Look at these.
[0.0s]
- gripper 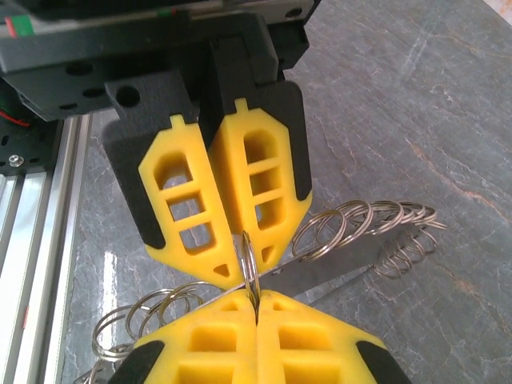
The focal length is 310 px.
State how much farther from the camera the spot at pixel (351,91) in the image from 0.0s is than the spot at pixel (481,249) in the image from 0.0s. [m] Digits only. 0.124
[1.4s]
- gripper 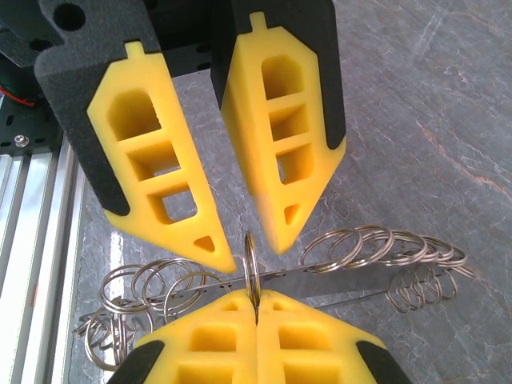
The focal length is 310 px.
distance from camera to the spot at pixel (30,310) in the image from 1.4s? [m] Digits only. 0.265
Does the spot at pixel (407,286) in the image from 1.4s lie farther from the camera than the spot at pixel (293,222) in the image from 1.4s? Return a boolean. True
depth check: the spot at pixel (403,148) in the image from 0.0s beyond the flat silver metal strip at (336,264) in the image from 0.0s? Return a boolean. True
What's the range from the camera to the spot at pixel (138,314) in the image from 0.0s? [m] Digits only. 0.268
